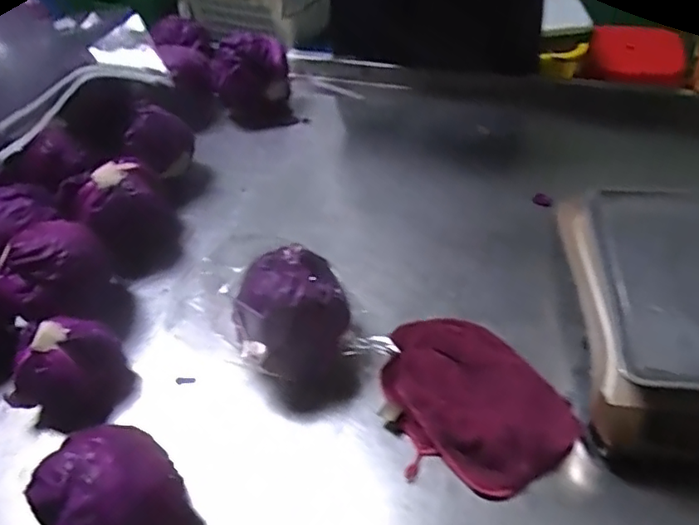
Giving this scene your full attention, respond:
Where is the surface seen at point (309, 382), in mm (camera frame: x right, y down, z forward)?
(-40, 119, 586)

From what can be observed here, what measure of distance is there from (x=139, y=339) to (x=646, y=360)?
20.76 inches

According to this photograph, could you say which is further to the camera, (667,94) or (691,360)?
(667,94)

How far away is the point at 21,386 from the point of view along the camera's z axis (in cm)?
59.7

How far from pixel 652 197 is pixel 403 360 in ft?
0.986

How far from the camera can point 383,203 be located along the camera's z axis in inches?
32.66

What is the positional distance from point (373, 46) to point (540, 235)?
1.535 feet

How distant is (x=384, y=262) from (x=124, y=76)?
1.301ft

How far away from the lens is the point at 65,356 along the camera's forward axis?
0.593 m

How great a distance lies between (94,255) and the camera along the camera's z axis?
2.282ft

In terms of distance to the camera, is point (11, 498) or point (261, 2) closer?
point (11, 498)

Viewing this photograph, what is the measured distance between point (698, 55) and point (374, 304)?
1.385m

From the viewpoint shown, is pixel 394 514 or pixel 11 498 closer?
pixel 394 514

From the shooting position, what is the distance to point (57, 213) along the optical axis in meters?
0.723

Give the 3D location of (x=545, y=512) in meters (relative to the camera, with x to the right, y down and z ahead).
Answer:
(0.165, 0.212, 0.498)

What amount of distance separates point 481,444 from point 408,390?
0.082m

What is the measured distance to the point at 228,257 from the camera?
0.601 m

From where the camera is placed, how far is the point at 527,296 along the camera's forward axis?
701mm

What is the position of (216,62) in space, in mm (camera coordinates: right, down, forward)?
(-199, -299, 881)

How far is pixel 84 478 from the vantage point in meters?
0.463

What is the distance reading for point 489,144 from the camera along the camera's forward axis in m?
0.925

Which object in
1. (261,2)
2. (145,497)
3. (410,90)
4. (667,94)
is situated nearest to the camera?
(145,497)

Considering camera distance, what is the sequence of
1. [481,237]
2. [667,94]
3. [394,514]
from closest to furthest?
[394,514], [481,237], [667,94]
